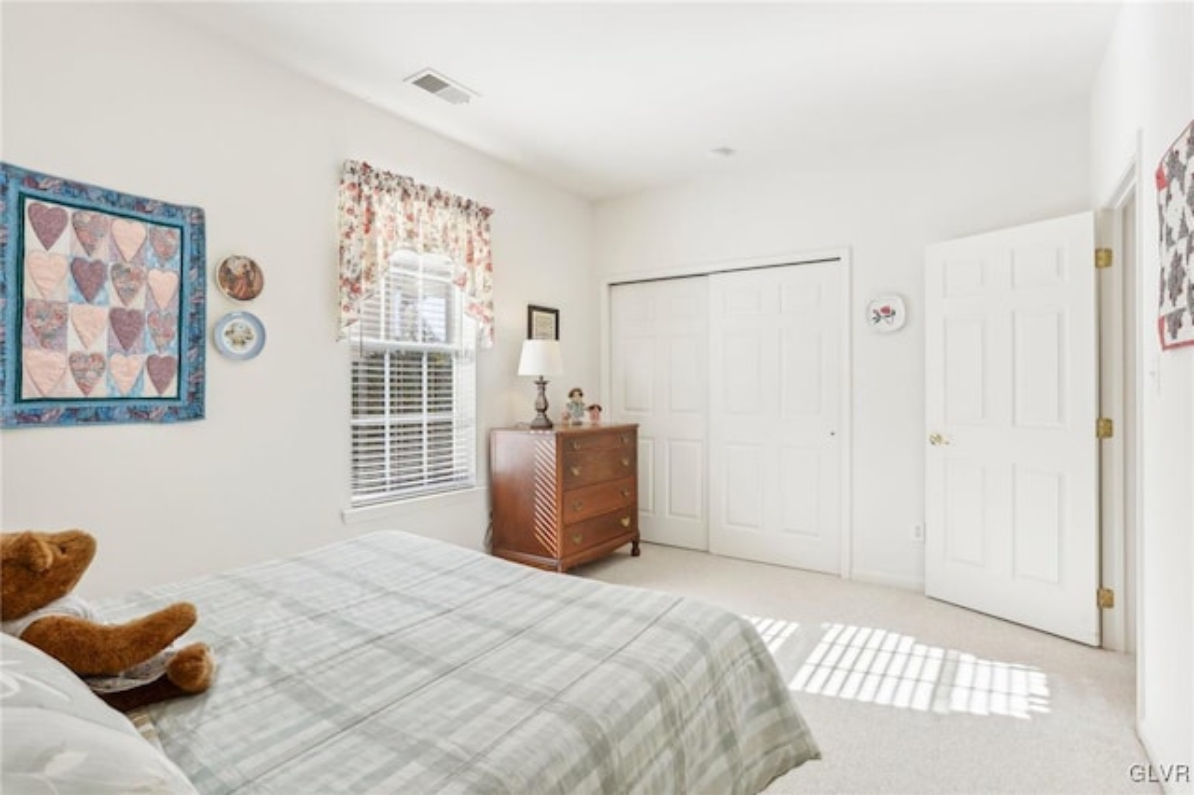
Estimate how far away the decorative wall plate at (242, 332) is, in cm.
262.1
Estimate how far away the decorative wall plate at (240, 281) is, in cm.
261.7
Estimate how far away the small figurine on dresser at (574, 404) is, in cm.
419.9
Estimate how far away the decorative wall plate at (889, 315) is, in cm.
360.2
